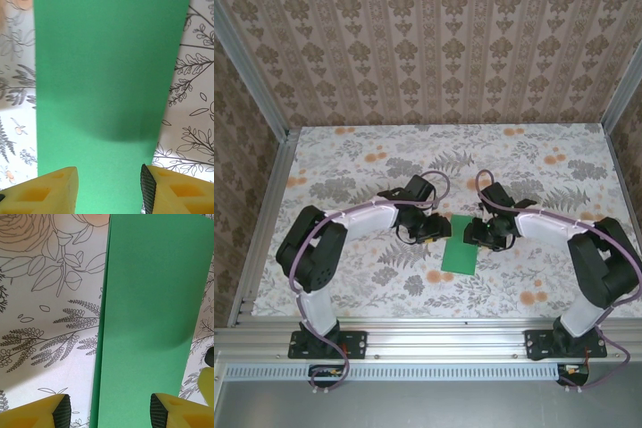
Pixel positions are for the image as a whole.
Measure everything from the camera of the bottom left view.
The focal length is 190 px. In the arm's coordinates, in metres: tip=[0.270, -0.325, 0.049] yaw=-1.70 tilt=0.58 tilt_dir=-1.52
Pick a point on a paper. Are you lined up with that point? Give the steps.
Paper: pixel (154, 312)
Where the gripper would land: (80, 371)
Error right in the picture ≈ 0.059 m
Error up in the picture ≈ 0.030 m
Picture right, in the arm's axes = (cos(yaw), sin(yaw)) = (cos(-1.70), sin(-1.70)) = (-0.129, -0.992)
Picture up, in the arm's axes = (-sin(yaw), cos(yaw)) = (0.992, -0.129)
Move = error right × picture right + error up × picture up = 0.059 × (-0.129, -0.992) + 0.030 × (0.992, -0.129) = (0.022, -0.062) m
Target = tip + move = (0.270, -0.325) + (0.022, -0.062) = (0.292, -0.387) m
Length of the move = √(0.022² + (-0.062)²) = 0.066 m
Lined up (within 0.02 m)? 0.066 ≥ 0.02, so no
